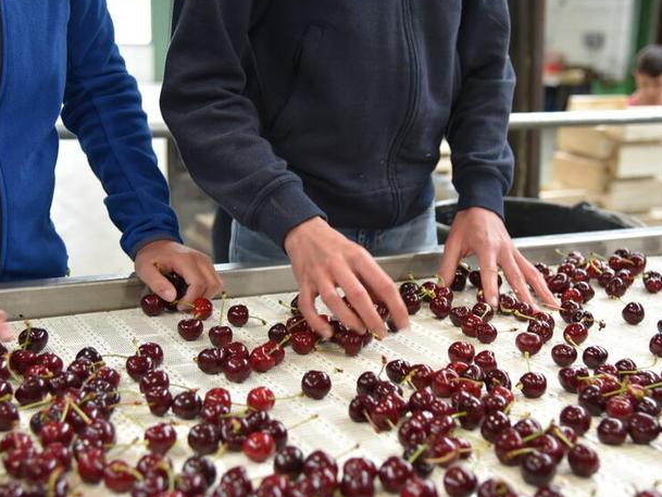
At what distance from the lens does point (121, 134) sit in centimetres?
160

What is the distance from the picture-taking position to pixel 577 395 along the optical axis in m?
1.18

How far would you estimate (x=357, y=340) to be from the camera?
1.29 m

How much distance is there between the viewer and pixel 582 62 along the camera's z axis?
12292 millimetres

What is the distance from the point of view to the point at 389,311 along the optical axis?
1.22 metres

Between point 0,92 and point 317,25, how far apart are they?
576mm

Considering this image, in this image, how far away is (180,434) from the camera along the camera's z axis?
1.04 metres

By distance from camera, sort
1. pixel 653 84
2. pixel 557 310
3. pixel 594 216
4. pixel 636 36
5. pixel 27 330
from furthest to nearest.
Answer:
1. pixel 636 36
2. pixel 653 84
3. pixel 594 216
4. pixel 557 310
5. pixel 27 330

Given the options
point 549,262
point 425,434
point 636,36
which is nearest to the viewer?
point 425,434

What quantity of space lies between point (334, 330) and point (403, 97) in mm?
516

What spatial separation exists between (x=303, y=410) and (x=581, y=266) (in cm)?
86

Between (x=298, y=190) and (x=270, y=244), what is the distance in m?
0.40

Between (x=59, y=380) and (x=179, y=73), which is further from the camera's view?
(x=179, y=73)

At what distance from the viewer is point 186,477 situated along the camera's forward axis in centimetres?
88

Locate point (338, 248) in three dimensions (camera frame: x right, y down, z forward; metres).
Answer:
(0.01, 0.00, 1.20)

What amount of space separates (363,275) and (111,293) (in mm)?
513

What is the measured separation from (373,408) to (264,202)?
16.2 inches

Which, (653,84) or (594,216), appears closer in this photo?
(594,216)

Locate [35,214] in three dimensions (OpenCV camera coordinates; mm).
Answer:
(-540, -62, 1464)

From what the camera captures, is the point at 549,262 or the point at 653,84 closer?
the point at 549,262

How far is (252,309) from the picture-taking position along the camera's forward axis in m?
1.50

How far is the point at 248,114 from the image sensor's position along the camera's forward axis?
1.41 m

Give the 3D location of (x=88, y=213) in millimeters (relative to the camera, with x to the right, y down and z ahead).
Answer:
(-1278, -183, 4233)
